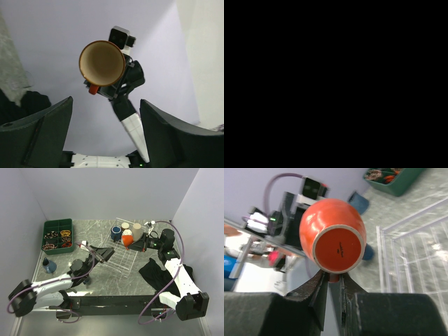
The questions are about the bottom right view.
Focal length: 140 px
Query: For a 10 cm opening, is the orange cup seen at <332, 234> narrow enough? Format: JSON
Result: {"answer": true}
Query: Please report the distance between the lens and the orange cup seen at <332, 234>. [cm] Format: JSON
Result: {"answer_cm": 9.4}
